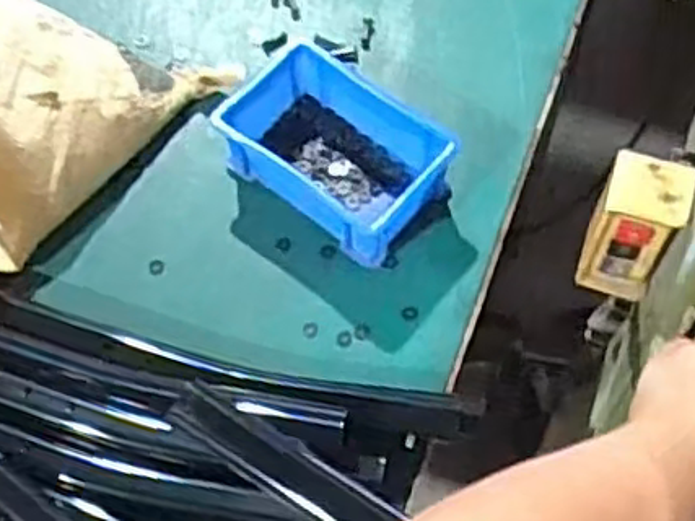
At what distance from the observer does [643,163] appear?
600 mm

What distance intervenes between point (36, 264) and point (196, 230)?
0.360 feet

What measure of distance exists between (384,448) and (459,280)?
14.0cm

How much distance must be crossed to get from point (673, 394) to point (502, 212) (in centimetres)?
25.9

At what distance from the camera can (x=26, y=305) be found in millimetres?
648

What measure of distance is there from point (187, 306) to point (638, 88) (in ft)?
4.743

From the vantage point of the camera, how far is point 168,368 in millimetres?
634

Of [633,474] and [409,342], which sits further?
[409,342]

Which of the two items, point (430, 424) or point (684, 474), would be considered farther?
point (430, 424)

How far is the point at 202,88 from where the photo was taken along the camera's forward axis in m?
0.730

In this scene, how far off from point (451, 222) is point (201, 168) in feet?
0.604

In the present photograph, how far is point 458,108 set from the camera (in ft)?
2.357

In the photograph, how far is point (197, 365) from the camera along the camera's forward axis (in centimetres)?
63.7

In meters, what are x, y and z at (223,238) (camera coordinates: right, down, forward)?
(-0.086, -0.015, 0.686)

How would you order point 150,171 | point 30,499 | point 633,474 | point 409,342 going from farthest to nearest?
point 150,171 > point 409,342 > point 30,499 > point 633,474

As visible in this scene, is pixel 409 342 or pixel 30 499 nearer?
pixel 30 499

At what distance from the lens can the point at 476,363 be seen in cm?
144.5

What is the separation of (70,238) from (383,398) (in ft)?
0.842

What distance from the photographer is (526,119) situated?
2.344ft

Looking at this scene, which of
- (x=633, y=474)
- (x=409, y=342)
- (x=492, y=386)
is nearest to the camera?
(x=633, y=474)

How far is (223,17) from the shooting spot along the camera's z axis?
783 mm

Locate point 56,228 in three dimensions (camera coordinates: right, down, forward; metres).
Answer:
(-0.199, -0.022, 0.674)

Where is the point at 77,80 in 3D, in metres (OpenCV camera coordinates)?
(-0.188, -0.125, 0.685)
